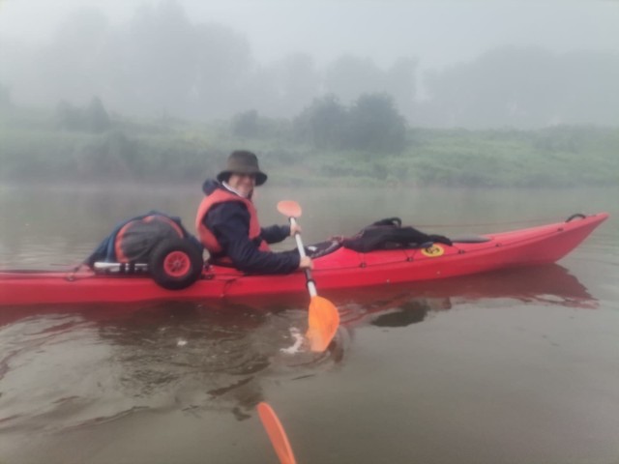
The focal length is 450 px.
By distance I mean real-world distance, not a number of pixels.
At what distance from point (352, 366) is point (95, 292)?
222cm

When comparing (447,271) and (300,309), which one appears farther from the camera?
(447,271)

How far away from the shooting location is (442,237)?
4746 millimetres

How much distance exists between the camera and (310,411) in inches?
90.4

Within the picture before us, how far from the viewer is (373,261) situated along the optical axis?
14.3 feet

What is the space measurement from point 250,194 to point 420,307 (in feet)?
5.93

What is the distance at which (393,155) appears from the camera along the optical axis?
4325 cm

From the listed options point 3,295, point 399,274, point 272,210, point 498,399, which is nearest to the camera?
point 498,399

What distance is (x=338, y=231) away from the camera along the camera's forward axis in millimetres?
8555

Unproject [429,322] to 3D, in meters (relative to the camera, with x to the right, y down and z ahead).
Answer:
(0.98, 0.74, 3.64)

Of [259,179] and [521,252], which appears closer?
[259,179]

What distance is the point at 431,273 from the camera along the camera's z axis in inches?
180

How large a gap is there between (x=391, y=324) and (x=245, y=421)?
5.52ft

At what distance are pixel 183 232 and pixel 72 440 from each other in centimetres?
195

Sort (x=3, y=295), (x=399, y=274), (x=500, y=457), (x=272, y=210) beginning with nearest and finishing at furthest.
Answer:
(x=500, y=457)
(x=3, y=295)
(x=399, y=274)
(x=272, y=210)

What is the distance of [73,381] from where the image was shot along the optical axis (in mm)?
2500

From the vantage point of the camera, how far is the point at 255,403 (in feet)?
7.70

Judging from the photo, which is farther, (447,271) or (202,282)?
(447,271)

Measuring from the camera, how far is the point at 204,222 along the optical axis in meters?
3.76

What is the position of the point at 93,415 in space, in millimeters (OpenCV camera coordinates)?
(-1062, 900, 2193)

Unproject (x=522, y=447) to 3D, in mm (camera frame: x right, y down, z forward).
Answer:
(994, 1003, 2080)

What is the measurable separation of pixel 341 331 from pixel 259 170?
148cm

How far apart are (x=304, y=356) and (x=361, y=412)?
0.64m
